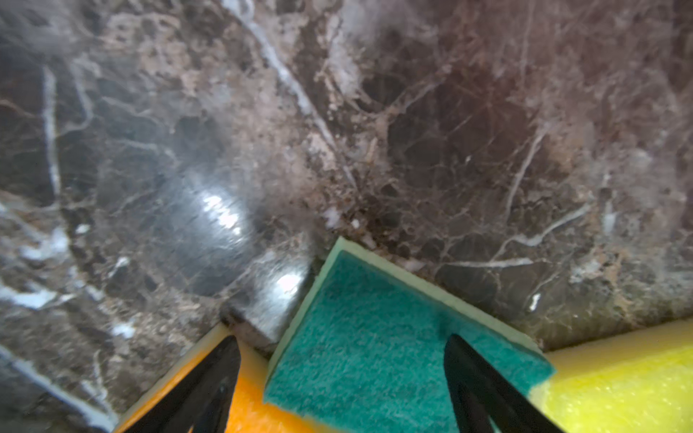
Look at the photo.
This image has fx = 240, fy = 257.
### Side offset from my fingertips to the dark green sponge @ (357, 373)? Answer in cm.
0.9 centimeters right

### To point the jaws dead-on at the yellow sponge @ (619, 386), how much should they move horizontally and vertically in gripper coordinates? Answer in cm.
13.7 centimeters right; 3.8 centimeters down

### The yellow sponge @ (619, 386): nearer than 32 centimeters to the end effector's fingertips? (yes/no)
yes

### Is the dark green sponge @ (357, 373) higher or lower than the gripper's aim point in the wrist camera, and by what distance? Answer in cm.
2.0 centimeters down

